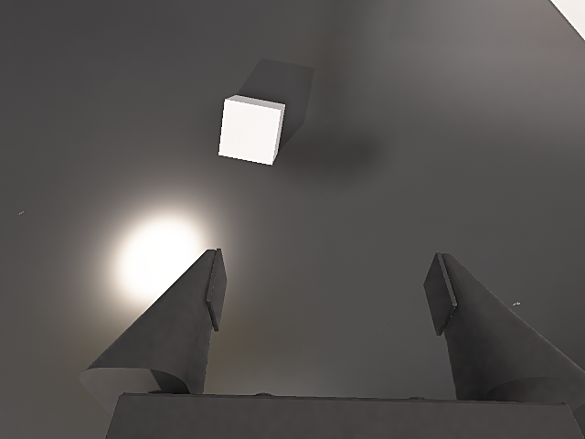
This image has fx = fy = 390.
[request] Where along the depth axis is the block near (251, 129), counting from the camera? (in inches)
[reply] 8.4 in
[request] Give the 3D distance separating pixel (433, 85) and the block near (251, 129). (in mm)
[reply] 108 mm
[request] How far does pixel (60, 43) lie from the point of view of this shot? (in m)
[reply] 0.231 m
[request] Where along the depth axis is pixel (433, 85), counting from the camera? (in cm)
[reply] 22.6 cm
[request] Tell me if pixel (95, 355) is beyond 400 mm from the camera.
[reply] No
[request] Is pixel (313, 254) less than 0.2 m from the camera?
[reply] No
